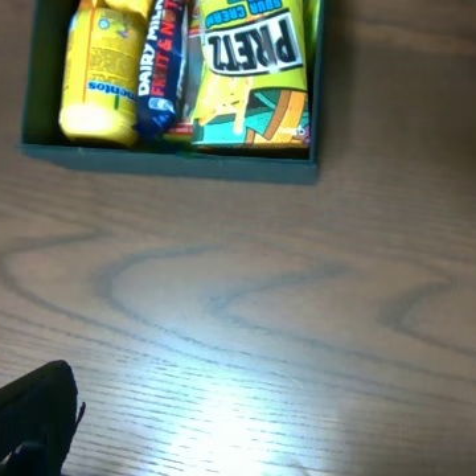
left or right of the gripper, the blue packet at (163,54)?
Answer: left
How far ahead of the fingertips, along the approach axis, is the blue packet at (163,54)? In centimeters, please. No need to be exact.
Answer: ~26 cm
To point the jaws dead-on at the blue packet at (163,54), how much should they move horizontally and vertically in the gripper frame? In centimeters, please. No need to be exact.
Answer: 8 cm left and 6 cm up
